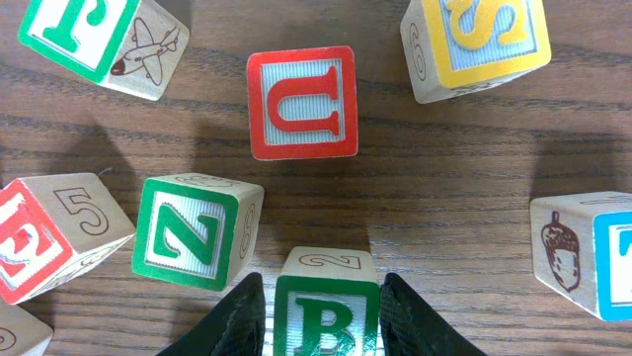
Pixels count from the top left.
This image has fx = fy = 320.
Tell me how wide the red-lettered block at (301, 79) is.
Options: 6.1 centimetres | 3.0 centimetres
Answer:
3.0 centimetres
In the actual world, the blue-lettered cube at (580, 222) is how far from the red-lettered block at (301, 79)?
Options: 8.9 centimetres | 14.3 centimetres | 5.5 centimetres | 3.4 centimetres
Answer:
8.9 centimetres
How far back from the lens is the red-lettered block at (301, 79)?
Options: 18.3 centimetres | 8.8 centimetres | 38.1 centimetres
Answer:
8.8 centimetres
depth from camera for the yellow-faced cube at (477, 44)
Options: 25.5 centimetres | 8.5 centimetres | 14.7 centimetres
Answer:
8.5 centimetres
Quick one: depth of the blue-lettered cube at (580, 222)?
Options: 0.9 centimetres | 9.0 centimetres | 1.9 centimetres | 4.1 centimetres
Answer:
9.0 centimetres
